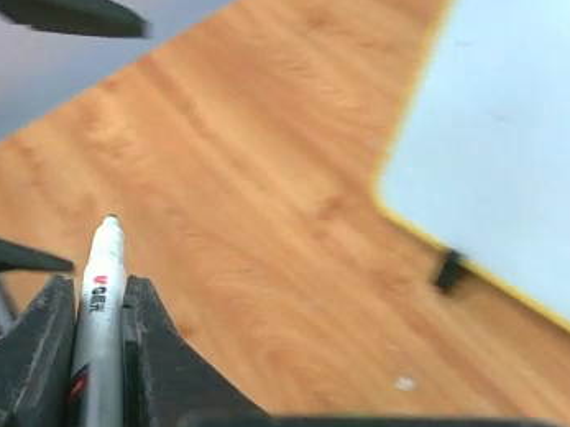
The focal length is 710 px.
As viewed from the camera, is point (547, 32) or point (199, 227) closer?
point (547, 32)

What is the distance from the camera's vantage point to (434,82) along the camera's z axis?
546 mm

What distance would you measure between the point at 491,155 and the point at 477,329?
0.126 m

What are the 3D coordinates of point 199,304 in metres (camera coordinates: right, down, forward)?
(-0.072, 0.076, 0.592)

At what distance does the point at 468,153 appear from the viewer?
0.536 m

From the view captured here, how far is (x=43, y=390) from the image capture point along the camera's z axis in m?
0.088

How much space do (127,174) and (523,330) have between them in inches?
14.72

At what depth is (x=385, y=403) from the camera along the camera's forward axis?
524 mm

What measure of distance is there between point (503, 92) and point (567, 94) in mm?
40

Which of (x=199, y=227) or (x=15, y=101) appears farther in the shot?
(x=15, y=101)

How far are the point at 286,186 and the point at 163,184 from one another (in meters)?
0.119

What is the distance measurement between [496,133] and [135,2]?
47.2 cm

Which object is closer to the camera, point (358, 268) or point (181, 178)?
point (358, 268)

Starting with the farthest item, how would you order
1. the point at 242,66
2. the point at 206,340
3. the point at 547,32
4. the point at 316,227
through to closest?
the point at 242,66, the point at 316,227, the point at 206,340, the point at 547,32

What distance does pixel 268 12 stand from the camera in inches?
32.17

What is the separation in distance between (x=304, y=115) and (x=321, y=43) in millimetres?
105

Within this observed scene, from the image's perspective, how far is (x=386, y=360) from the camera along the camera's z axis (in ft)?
1.784

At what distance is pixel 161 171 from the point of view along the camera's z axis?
27.24 inches

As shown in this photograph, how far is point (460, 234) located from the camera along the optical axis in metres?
0.548

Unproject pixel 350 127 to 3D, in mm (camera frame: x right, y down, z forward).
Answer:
(58, -81, 688)

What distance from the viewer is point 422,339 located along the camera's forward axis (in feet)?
1.804

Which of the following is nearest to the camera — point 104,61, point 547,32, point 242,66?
point 547,32

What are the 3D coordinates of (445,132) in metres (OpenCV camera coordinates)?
(0.112, -0.059, 0.545)
